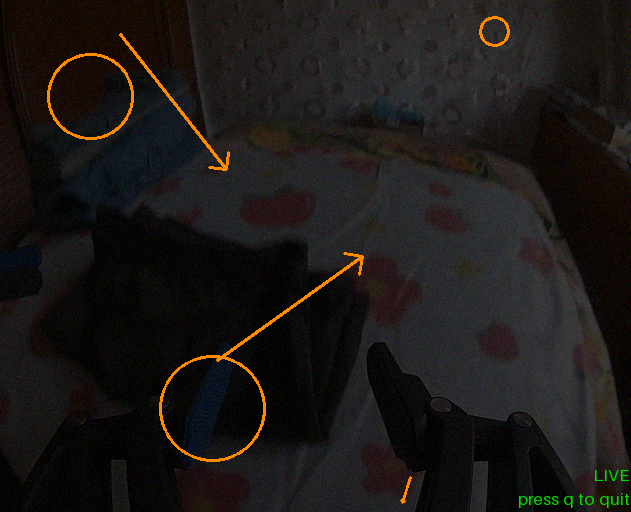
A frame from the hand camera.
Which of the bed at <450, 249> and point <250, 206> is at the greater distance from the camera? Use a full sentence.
Between the bed at <450, 249> and point <250, 206>, the greater distance from the camera belongs to point <250, 206>.
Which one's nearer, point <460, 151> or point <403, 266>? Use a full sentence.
Of point <403, 266> and point <460, 151>, the one nearer the lens is point <403, 266>.
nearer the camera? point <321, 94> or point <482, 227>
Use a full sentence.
Of point <482, 227> and point <321, 94>, the one nearer the lens is point <482, 227>.
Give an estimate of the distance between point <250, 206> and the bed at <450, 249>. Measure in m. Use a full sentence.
The real-world distance between point <250, 206> and the bed at <450, 249> is approximately 0.198 metres.
